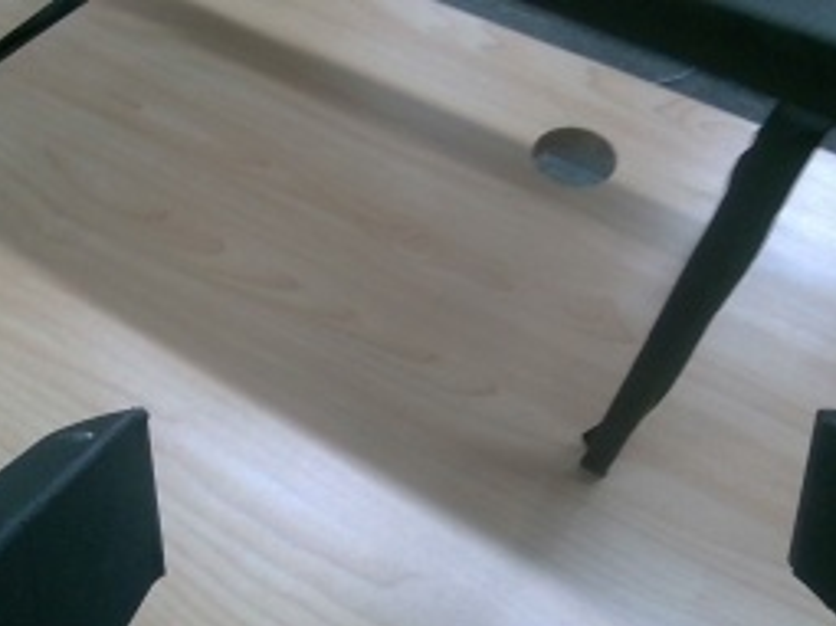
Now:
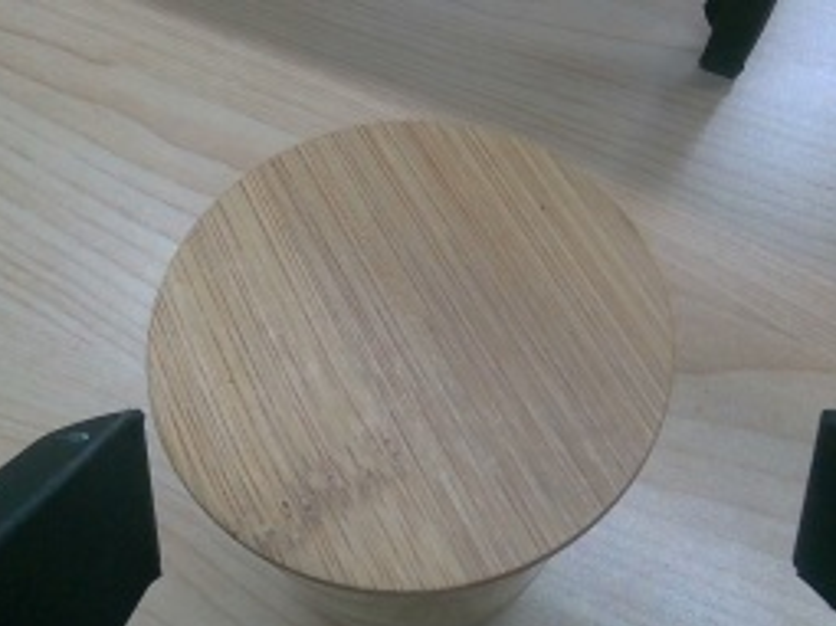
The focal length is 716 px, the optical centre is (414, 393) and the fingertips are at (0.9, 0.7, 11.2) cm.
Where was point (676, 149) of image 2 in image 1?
[555, 531]
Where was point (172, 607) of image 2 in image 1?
out of view
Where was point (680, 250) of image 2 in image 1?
[545, 614]
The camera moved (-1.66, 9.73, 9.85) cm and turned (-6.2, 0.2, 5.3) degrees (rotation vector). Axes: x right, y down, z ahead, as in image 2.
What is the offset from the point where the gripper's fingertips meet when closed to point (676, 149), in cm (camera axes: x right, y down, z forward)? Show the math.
Same point in image 1: (555, 531)
Lens distortion: small
With the camera's turn undone = (555, 531) rotated by (6.2, -0.2, -5.3) degrees = (559, 439)
Disparity in y = 439 - 149 = 290 px
Pixels from centre = 439 - 393 = 46 px
Depth = (focal length * move down - pixels from centre * move ahead) / disparity = (716 * 9.73 - 46 * 9.85) / 290 = (6966.68 - 453.1) / 290 = 6513.58 / 290 = 22.5 cm
Right of the camera = (x - centre x) * depth / focal length = (676 - 414) * 22.5 / 716 = 8.2 cm
Down from the camera = (y - centre y) * depth / focal length = (149 - 393) * 22.5 / 716 = -7.7 cm
Offset = (right, down, depth) - fingertips = (8.2, -7.7, 22.5) - (0.9, 0.7, 11.2) = (7.3, -8.4, 11.3) cm
Between the fingers? no
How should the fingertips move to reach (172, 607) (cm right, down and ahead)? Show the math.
Same point in image 1: out of view, so can't triangulate
Depth by eye ≈ 18.9 cm
Right of the camera = (x - centre x) * depth / focal length = (172 - 414) * 18.9 / 716 = -6.4 cm
Down from the camera = (y - centre y) * depth / focal length = (607 - 393) * 18.9 / 716 = 5.6 cm
Offset = (right, down, depth) - fingertips = (-6.4, 5.6, 18.9) - (0.9, 0.7, 11.2) = (-7.3, 4.9, 7.7) cm
Between the fingers? no
